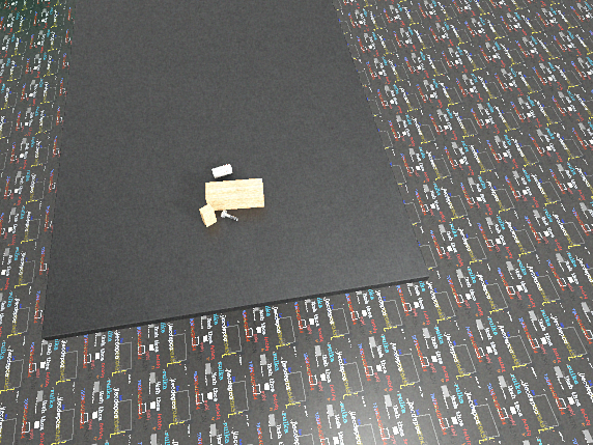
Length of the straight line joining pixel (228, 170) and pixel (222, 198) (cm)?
Around 11 cm.
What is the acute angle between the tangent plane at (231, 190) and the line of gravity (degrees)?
Around 90°.
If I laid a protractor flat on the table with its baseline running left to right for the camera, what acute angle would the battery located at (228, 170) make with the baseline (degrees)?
Around 21°.
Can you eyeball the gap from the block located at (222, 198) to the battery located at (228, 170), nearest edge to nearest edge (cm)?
Around 4 cm.
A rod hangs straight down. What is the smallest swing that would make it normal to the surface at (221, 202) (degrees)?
Around 89°.
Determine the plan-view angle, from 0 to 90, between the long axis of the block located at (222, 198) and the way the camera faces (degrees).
Around 83°.
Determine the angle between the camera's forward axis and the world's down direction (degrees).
Around 28°.
